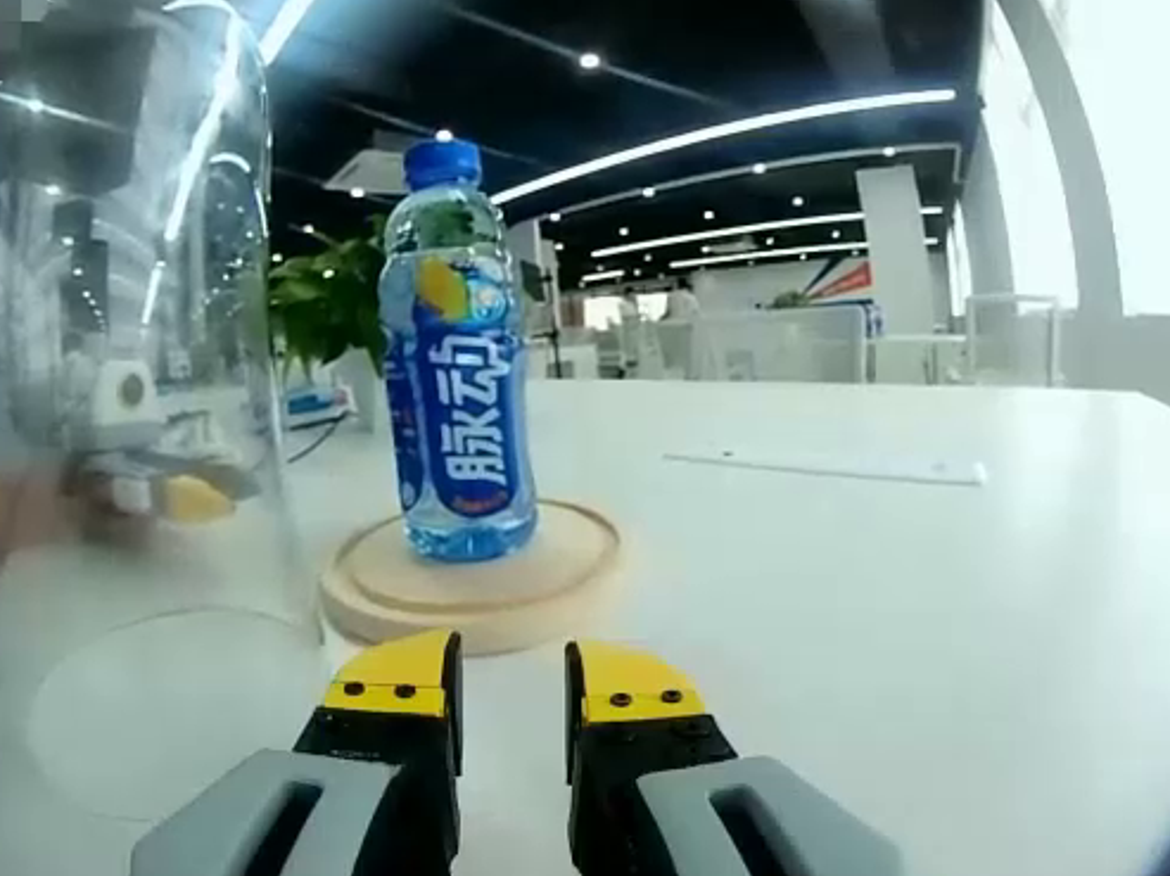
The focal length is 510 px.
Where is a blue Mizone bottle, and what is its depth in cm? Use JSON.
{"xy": [452, 314], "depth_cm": 21.7}
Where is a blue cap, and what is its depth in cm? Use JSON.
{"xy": [435, 164], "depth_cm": 22.7}
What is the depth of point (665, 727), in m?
0.068
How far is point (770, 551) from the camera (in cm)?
23.5
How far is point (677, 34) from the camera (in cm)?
240.7
